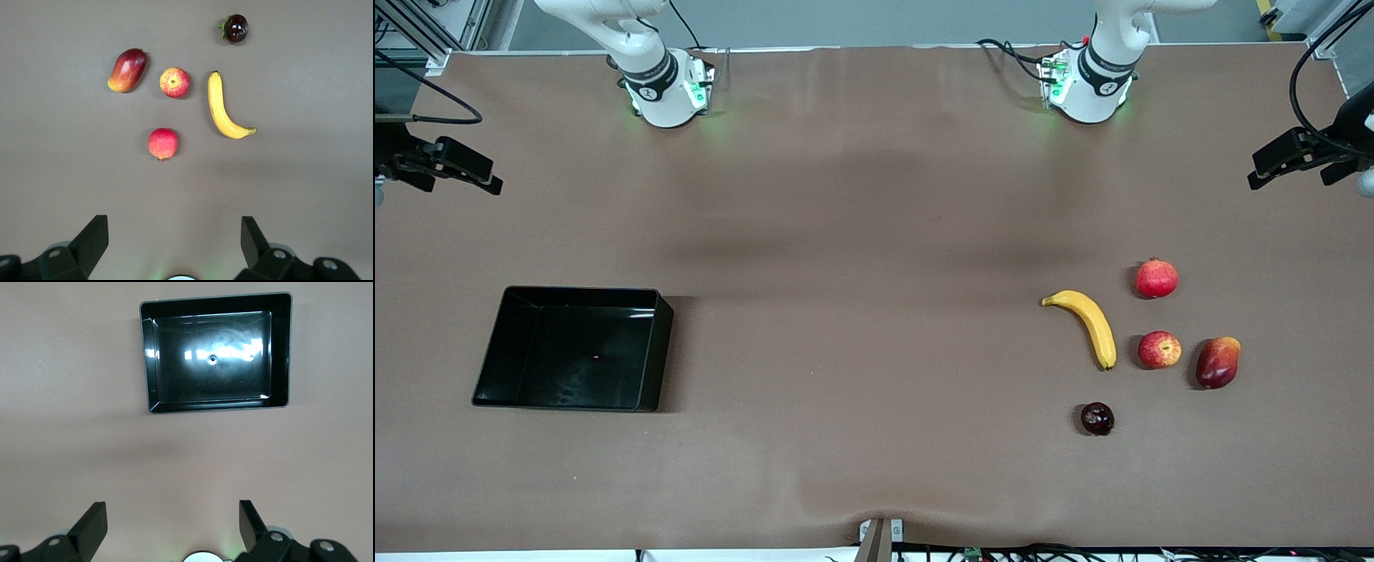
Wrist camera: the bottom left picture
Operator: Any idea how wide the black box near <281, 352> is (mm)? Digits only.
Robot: 341
